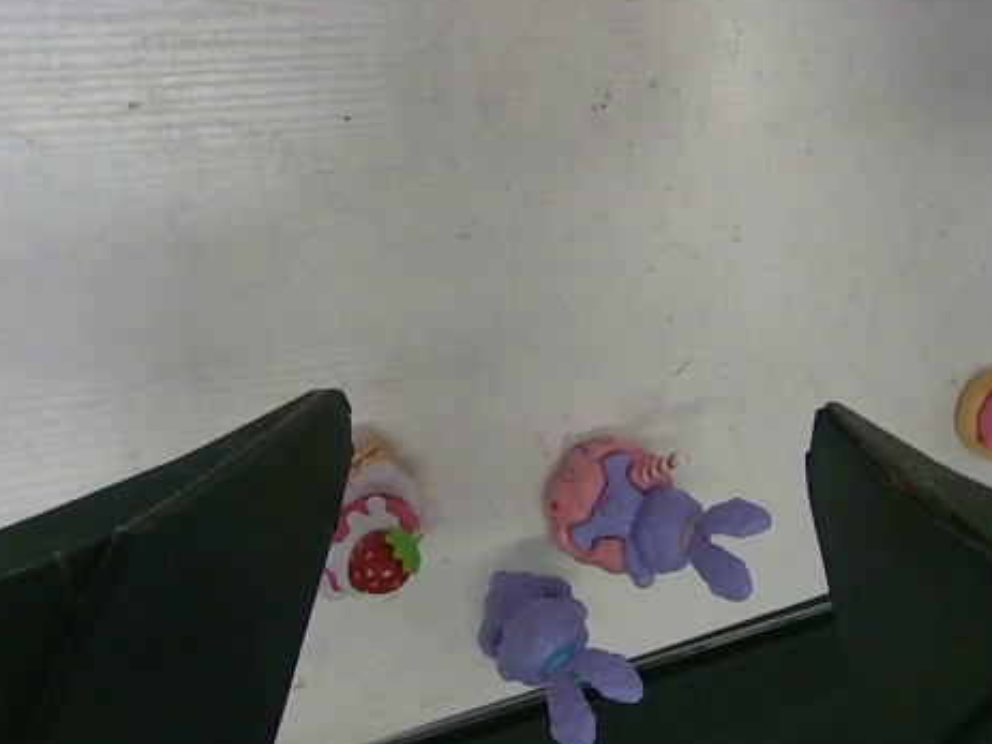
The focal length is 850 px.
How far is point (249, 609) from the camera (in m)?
0.109
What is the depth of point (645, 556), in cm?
35.5
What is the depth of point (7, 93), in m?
0.269
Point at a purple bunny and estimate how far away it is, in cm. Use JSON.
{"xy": [534, 633], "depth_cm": 33.1}
